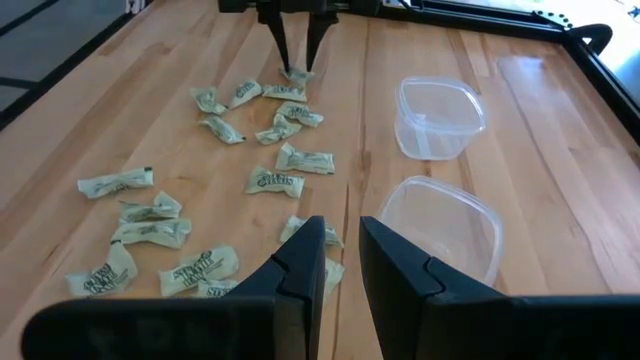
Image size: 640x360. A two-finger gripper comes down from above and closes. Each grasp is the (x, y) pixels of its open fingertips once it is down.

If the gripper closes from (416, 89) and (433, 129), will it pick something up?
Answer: Yes

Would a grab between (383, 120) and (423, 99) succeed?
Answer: No

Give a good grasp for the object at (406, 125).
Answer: [[391, 138], [478, 153]]

